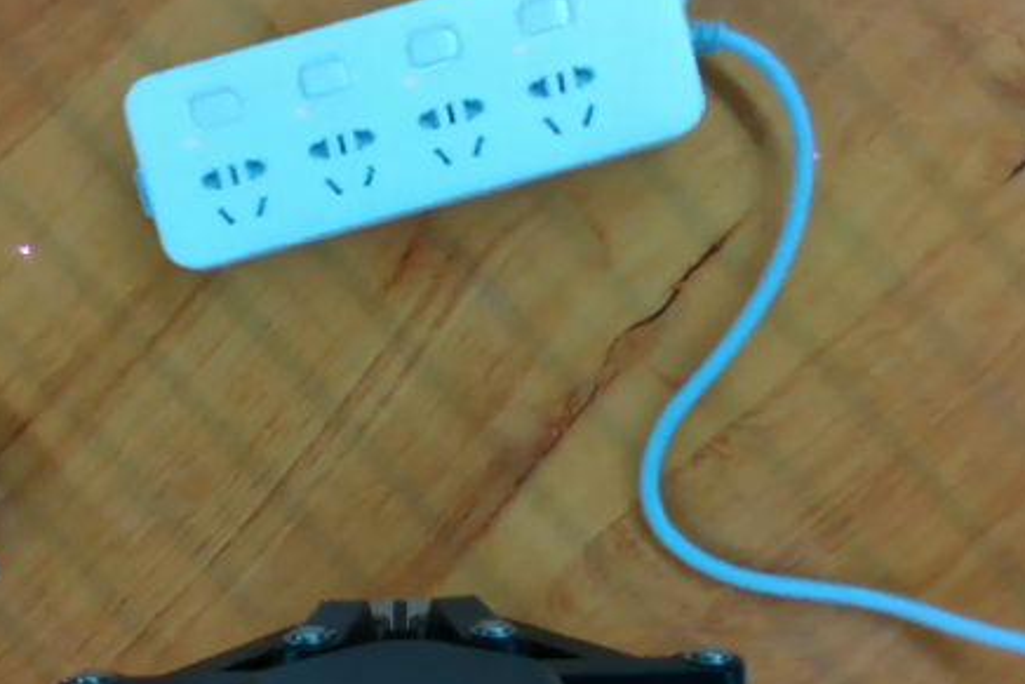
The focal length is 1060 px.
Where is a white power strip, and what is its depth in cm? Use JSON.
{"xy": [412, 106], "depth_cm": 39.6}
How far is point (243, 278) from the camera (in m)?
0.431
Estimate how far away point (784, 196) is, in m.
0.423
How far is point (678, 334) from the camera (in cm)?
42.9
